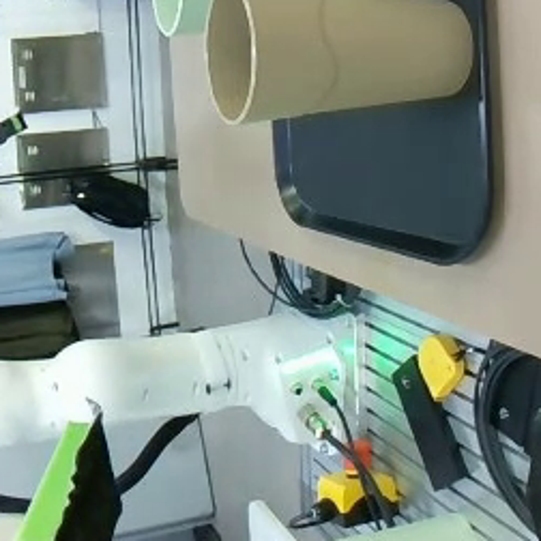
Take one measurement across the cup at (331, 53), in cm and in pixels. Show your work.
Actual size ≈ 17.2 cm
Endpoints: (207, 53), (473, 53)
Apparent size = 473 - 207 = 266 px
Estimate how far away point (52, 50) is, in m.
4.099
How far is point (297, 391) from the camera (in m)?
0.999
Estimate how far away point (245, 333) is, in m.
1.014
